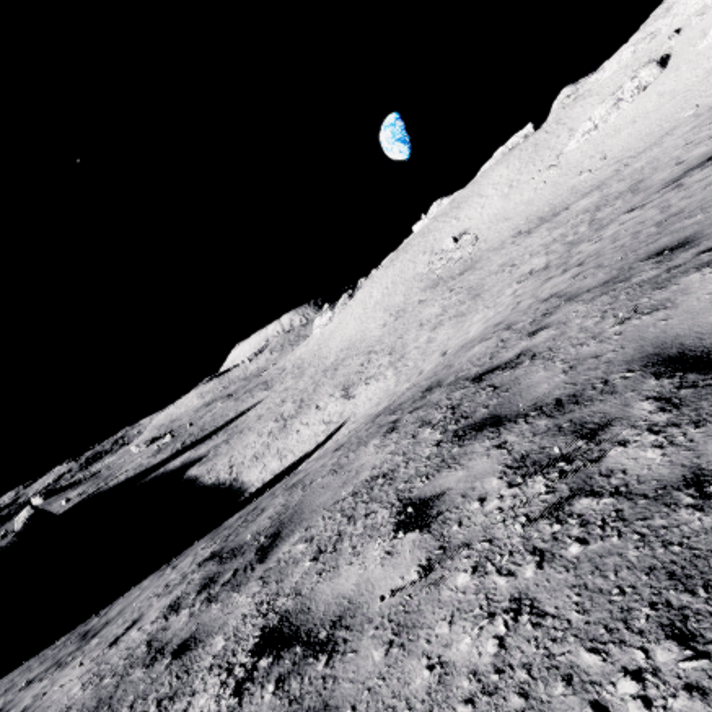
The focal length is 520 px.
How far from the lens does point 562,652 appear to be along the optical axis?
5.24ft

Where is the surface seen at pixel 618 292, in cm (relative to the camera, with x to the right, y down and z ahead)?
(306, -74, 572)

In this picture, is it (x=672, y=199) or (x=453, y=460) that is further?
(x=672, y=199)

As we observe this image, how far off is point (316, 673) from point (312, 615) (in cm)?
64

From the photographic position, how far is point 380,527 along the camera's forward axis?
11.9 feet

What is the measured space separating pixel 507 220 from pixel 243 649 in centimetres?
6040

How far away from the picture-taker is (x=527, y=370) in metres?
5.00

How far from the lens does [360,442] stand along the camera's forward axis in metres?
7.73

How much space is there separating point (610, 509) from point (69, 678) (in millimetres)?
5681

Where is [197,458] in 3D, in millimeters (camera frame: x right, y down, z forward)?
(-19182, 12580, 68286)

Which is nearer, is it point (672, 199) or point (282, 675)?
point (282, 675)

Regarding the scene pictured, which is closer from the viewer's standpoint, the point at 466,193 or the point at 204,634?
the point at 204,634

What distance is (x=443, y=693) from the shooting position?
1.78m

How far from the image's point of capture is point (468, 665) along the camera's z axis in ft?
5.97

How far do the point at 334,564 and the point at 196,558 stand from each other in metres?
5.17

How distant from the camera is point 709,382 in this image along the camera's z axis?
99.6 inches

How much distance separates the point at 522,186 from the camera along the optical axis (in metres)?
61.7

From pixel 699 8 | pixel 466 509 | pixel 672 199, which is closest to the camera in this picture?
pixel 466 509

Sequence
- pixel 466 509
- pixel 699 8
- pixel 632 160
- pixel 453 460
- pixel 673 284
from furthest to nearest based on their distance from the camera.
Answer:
pixel 699 8
pixel 632 160
pixel 673 284
pixel 453 460
pixel 466 509

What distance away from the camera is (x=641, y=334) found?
3.85 metres

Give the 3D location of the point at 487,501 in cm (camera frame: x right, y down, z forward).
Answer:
(75, 80, 289)

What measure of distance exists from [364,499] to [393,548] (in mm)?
1451

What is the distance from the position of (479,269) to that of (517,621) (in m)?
47.0
